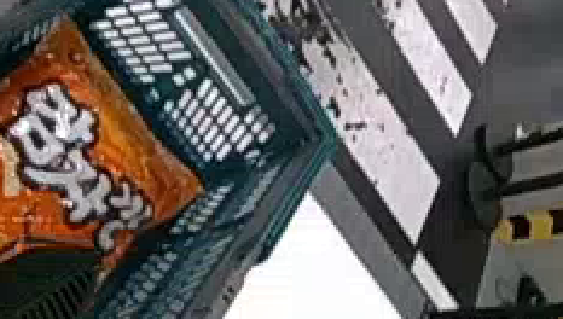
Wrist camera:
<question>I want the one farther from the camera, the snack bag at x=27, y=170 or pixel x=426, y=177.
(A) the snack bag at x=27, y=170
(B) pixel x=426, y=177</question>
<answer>B</answer>
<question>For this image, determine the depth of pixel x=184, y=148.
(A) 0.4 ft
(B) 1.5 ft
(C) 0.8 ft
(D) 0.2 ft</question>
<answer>B</answer>
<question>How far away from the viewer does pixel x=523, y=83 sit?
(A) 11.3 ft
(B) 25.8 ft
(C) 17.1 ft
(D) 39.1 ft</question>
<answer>A</answer>
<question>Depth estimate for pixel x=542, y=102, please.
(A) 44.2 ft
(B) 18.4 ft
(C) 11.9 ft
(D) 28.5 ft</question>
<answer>C</answer>
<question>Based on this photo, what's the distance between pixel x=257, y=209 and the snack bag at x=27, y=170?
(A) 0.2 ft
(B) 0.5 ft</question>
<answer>B</answer>
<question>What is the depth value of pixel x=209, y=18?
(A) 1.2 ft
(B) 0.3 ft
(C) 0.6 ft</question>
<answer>A</answer>
